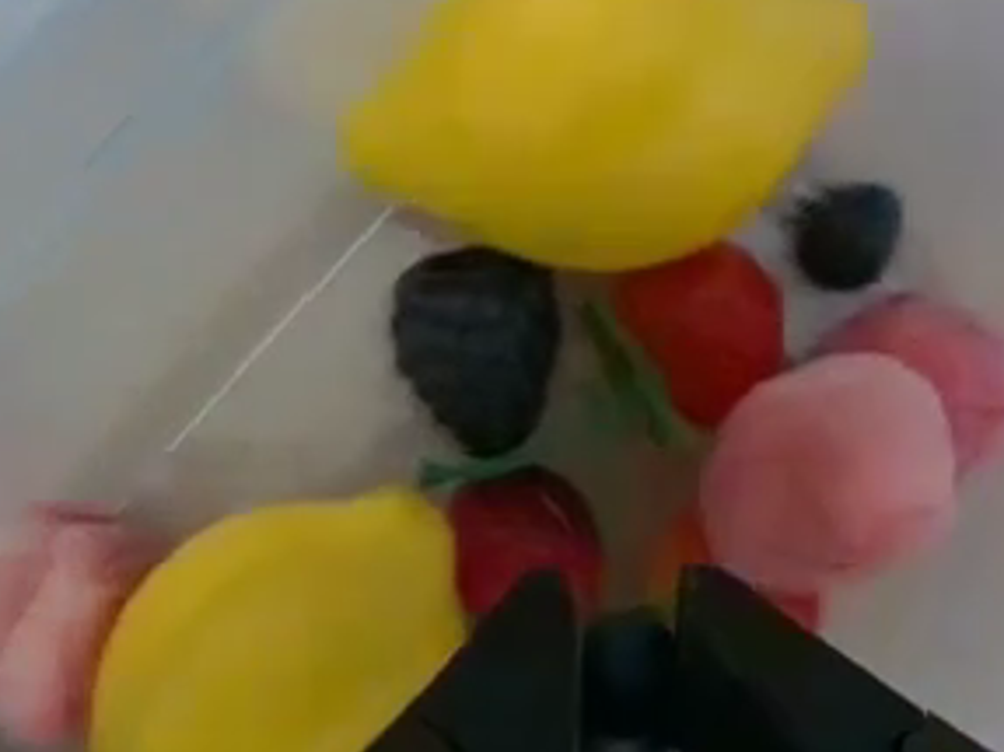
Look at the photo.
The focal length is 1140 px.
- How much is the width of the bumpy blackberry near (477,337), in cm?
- around 2.1 cm
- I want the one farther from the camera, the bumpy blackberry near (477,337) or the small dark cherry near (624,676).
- the bumpy blackberry
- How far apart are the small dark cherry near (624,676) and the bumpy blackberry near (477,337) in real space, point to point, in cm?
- around 6.1 cm
